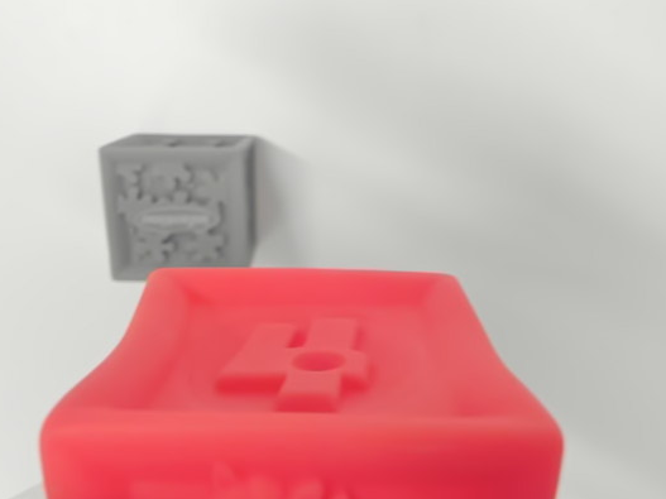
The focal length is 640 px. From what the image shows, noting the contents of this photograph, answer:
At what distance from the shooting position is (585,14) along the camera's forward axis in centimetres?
28.6

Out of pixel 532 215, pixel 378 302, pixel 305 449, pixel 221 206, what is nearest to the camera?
pixel 305 449

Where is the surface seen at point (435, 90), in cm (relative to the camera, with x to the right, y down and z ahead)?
(4.6, -7.1, 29.2)

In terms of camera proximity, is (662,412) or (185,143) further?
(662,412)

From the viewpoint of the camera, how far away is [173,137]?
0.948 feet

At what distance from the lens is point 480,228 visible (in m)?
0.308

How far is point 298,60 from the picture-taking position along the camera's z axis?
0.287m

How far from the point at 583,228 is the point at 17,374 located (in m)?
0.289

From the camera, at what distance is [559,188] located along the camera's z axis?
30.4 cm

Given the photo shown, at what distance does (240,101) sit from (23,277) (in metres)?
0.136

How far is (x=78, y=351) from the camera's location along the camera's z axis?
319mm

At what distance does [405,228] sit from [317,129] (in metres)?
0.062

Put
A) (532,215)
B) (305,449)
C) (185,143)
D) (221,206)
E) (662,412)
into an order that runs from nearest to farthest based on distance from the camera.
(305,449) < (221,206) < (185,143) < (532,215) < (662,412)

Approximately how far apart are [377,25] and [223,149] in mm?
93

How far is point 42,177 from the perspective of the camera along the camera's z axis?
0.297 metres

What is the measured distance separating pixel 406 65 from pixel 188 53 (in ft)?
0.316

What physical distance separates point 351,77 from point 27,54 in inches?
5.65

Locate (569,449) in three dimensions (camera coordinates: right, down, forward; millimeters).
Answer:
(124, 105, 339)

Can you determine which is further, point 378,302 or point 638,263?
point 638,263

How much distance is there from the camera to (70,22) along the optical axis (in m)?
0.281

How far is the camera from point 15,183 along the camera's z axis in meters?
0.297

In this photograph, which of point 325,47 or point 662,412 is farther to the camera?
point 662,412

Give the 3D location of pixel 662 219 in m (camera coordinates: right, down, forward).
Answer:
(0.155, -0.014, 0.309)
